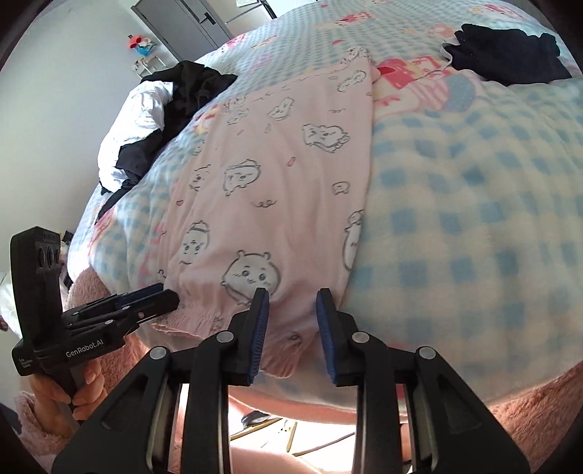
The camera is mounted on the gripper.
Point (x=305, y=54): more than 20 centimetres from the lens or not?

Yes

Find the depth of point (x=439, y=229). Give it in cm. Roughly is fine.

10 centimetres

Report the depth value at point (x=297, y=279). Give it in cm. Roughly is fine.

13 centimetres

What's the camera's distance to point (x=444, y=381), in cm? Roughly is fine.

5 centimetres

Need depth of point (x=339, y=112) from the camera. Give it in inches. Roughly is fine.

7 inches

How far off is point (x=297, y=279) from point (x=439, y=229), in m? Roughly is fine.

0.09 metres

